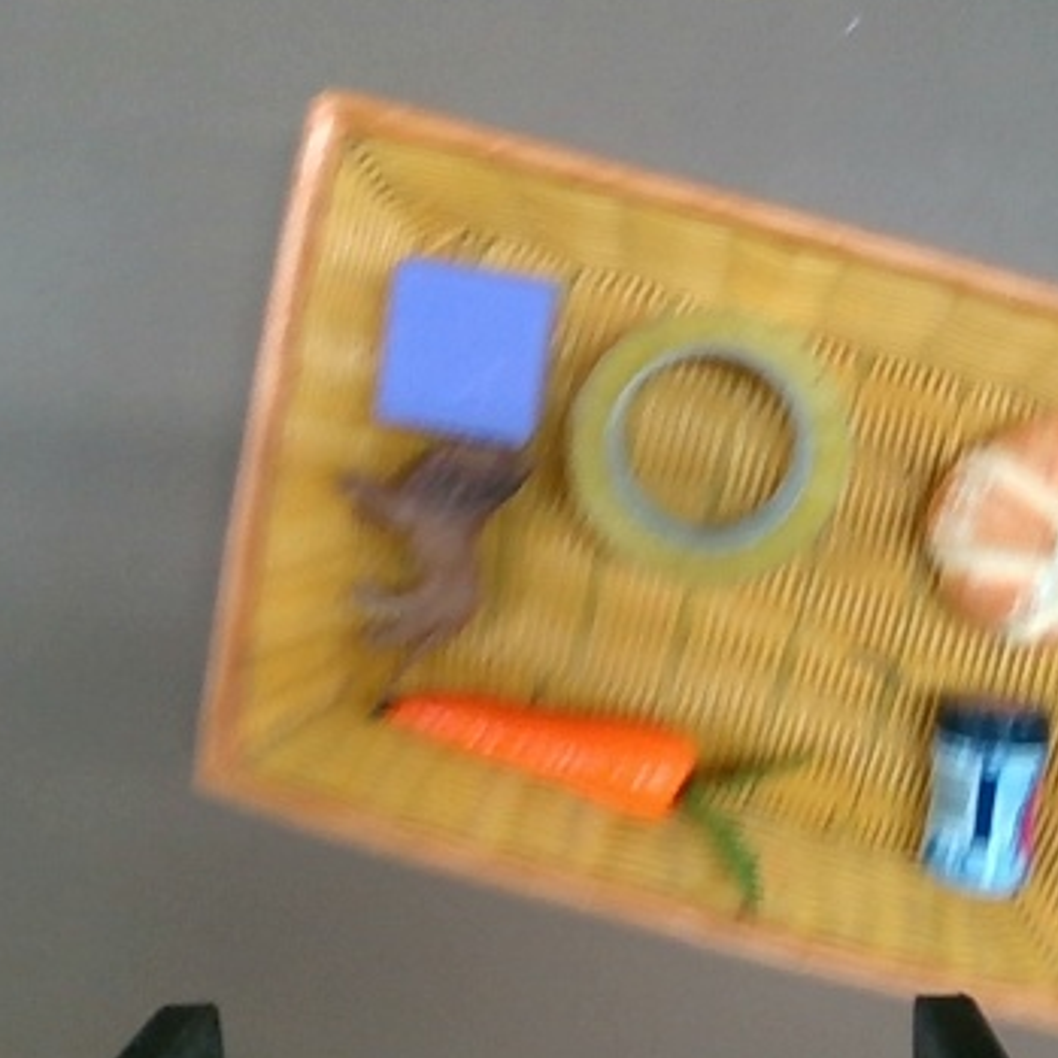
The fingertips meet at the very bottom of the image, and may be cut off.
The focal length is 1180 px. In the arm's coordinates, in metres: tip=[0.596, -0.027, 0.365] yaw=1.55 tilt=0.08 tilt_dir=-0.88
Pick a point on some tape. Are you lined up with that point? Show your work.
Tape: pixel (698, 553)
Going straight down, the gripper lands at: (670, 581)
Error right in the picture: about 0.013 m
Error up in the picture: about 0.015 m
Picture right, in the arm's axes = (cos(yaw), sin(yaw)) = (cos(1.55), sin(1.55)) = (0.021, 1.000)
Picture up, in the arm's axes = (-sin(yaw), cos(yaw)) = (-1.000, 0.021)
Move = error right * picture right + error up * picture up = 0.013 * (0.021, 1.000) + 0.015 * (-1.000, 0.021) = (-0.015, 0.013) m
New position = tip + move = (0.596, -0.027) + (-0.015, 0.013) = (0.581, -0.014) m
Length of the move = sqrt((-0.015)^2 + 0.013^2) = 0.01985 m
Lined up (within 0.02 m)? 0.01985 < 0.02, so yes
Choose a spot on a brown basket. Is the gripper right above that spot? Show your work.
Brown basket: pixel (820, 659)
Going straight down, the gripper lands at: (670, 581)
Error right in the picture: about 0.068 m
Error up in the picture: about -0.037 m
Picture right, in the arm's axes = (cos(yaw), sin(yaw)) = (cos(1.55), sin(1.55)) = (0.021, 1.000)
Picture up, in the arm's axes = (-sin(yaw), cos(yaw)) = (-1.000, 0.021)
Move = error right * picture right + error up * picture up = 0.068 * (0.021, 1.000) + (-0.037) * (-1.000, 0.021) = (0.038, 0.067) m
New position = tip + move = (0.596, -0.027) + (0.038, 0.067) = (0.634, 0.040) m
Length of the move = sqrt(0.038^2 + 0.067^2) = 0.077 m
Lined up (within 0.02 m)? 0.077 >= 0.02, so no
